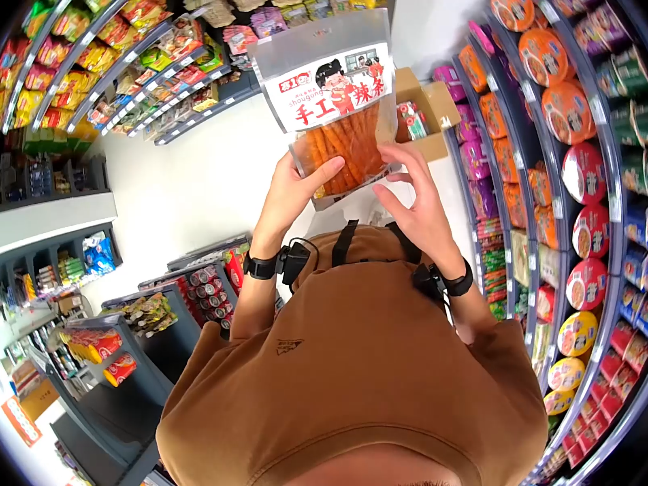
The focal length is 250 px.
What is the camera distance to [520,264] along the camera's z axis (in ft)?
2.967

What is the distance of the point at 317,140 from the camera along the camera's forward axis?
0.280 metres

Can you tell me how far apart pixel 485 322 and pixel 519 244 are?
2.695 feet

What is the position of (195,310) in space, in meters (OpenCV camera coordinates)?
(-0.727, 0.380, 1.245)

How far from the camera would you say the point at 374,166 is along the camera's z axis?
0.339 metres

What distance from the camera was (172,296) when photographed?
85.5 cm

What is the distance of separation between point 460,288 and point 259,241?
29.2cm

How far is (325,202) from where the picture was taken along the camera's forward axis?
353 mm

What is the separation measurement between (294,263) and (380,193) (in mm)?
160

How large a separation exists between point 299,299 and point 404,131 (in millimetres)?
1147

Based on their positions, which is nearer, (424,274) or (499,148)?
(424,274)

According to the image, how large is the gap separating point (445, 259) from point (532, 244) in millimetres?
842

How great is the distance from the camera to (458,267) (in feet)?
1.036

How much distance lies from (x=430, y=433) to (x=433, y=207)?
0.809 ft

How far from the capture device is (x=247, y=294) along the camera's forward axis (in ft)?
1.239

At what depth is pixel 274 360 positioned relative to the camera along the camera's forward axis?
0.247m

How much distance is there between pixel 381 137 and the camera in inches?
12.39

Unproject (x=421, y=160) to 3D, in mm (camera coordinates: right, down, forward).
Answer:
(123, -105, 289)

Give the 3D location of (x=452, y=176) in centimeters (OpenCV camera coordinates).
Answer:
(80.8, -41.9, 139.9)
